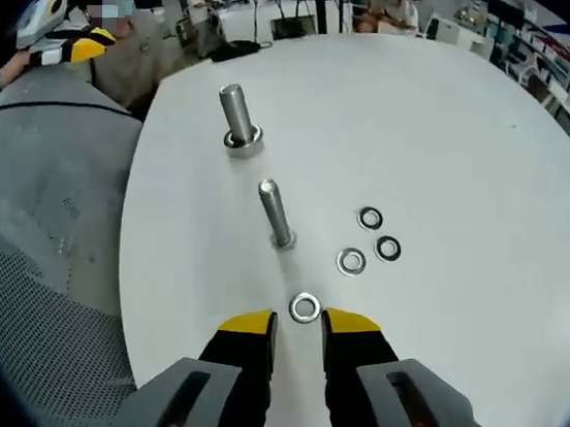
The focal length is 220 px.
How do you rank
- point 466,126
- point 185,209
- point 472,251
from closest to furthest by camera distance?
point 472,251 < point 185,209 < point 466,126

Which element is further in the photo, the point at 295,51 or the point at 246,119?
the point at 295,51

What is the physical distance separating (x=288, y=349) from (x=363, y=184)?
0.134 m

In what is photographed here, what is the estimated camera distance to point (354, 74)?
0.912ft

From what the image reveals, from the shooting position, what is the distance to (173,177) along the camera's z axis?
0.658ft

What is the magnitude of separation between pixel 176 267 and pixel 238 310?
2.39 inches

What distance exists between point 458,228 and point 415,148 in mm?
92

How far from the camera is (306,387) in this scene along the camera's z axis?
99 mm

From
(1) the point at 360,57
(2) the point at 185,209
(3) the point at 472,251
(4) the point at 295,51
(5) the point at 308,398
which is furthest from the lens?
(4) the point at 295,51

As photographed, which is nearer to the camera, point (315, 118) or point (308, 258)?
point (308, 258)

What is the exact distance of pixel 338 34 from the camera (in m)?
0.438

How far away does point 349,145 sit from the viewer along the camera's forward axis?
0.632ft

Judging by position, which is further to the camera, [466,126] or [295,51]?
[295,51]

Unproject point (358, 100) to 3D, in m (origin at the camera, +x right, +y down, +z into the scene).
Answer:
(0.091, -0.140, 0.235)

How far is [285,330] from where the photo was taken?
0.120 meters

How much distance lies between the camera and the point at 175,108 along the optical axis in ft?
0.950

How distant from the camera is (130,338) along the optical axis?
11.9 centimetres

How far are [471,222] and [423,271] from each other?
7.2cm

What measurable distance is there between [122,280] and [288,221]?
0.156 metres

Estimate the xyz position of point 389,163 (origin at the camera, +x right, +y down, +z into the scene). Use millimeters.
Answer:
(94, -45, 177)

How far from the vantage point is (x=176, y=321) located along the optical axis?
127 millimetres

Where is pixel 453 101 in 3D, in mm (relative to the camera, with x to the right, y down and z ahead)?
(263, -176, 232)

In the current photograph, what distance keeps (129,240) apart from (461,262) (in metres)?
0.283
